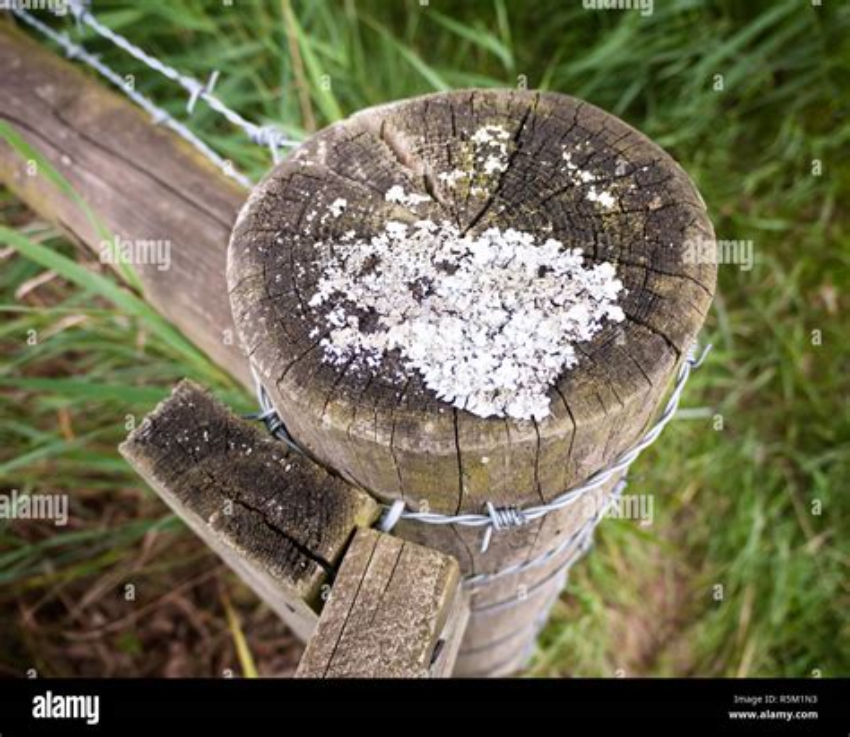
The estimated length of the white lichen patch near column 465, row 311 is 10 centimetres.
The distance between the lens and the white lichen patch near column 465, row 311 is 41 centimetres.
